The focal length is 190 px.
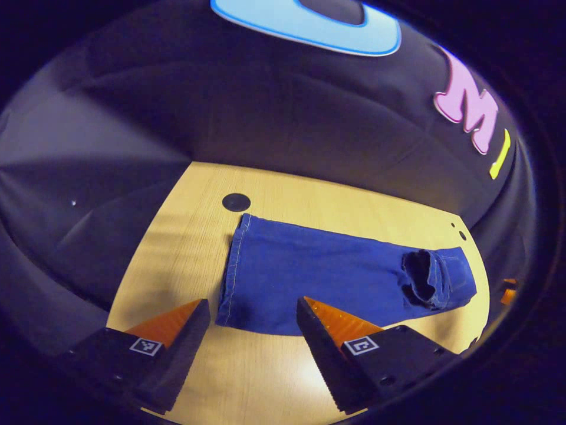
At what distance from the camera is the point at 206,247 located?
25.1cm

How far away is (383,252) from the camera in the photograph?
0.312m

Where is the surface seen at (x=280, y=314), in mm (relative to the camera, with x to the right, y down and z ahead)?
(1, 147, 207)

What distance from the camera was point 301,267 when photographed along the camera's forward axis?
0.271 meters

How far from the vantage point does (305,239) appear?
0.299 meters

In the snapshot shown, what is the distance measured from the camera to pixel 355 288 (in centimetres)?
26.3

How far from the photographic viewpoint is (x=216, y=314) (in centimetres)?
19.2

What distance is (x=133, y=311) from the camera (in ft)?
0.514

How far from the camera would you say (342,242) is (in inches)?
12.18

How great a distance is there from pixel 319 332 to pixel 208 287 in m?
0.172

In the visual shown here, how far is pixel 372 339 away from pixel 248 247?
22.4cm

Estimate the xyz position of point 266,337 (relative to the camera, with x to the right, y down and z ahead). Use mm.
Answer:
(-13, 175, 185)

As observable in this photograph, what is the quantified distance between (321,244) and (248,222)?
126mm

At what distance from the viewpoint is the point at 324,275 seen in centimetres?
27.0

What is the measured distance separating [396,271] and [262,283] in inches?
9.93

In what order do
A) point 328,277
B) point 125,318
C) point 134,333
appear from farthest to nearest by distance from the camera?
point 328,277 → point 125,318 → point 134,333

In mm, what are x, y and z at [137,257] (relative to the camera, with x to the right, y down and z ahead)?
(-208, 75, 206)

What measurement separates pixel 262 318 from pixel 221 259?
0.107 metres

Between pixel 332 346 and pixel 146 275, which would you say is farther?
pixel 146 275

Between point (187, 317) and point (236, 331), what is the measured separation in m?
0.119

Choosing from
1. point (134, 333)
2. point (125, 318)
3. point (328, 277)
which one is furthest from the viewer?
point (328, 277)

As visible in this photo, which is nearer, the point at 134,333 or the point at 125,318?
the point at 134,333
